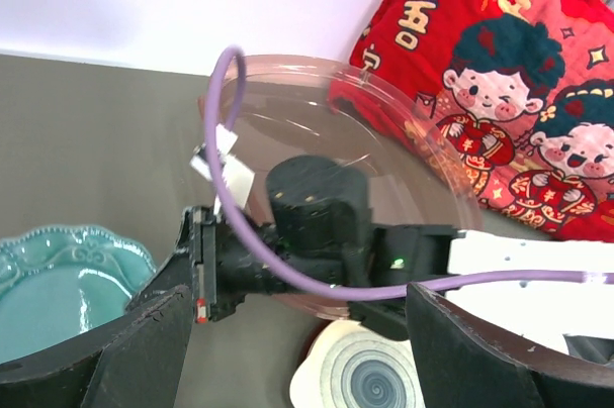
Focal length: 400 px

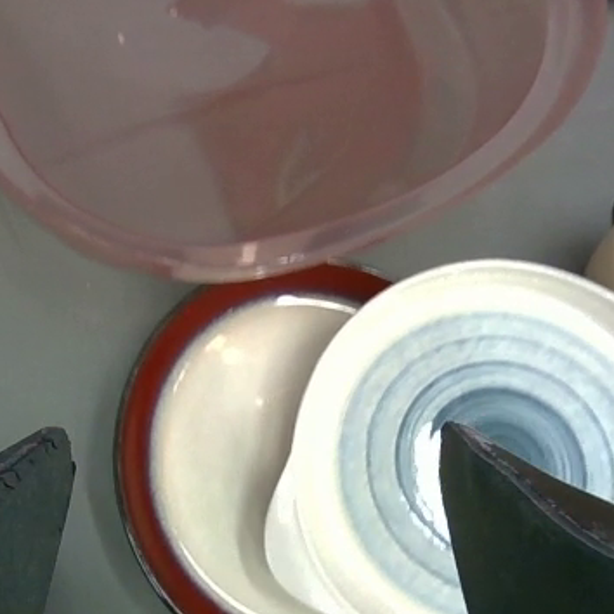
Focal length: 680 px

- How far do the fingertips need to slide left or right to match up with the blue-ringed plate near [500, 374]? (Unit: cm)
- 11.6cm to the right
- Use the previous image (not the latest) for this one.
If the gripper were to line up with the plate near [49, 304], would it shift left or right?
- Left
